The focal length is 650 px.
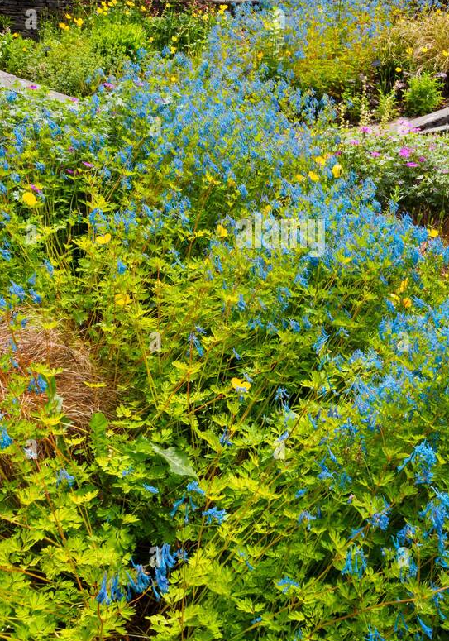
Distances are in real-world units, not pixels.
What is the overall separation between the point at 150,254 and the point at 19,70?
519 cm

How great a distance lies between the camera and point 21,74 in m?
7.48

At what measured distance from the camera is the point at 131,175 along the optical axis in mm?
3699

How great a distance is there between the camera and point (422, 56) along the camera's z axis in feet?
25.8

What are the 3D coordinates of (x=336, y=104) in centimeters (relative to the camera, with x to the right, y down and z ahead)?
(131, -251, 733)

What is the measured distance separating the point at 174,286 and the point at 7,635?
56.9 inches

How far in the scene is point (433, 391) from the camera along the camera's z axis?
2121 millimetres

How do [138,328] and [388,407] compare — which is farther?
[138,328]

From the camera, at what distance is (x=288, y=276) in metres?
2.69

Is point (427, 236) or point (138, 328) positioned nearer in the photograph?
point (138, 328)

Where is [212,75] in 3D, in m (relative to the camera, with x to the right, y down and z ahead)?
(-0.10, -2.15, 5.60)

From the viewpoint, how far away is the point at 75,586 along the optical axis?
6.13 feet

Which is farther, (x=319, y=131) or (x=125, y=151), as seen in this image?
(x=319, y=131)

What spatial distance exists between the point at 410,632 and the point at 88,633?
0.80 metres

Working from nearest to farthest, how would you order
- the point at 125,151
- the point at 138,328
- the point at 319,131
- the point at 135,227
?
the point at 138,328
the point at 135,227
the point at 125,151
the point at 319,131

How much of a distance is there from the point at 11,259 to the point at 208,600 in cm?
186

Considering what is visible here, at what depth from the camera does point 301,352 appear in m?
2.62

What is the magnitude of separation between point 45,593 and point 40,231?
1758 millimetres

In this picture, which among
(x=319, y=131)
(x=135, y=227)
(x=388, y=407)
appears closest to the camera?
(x=388, y=407)

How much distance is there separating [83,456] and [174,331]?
1.92 feet

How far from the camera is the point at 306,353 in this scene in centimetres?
272

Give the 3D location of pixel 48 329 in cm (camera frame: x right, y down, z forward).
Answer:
(-65, 3, 249)

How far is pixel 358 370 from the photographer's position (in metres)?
2.59
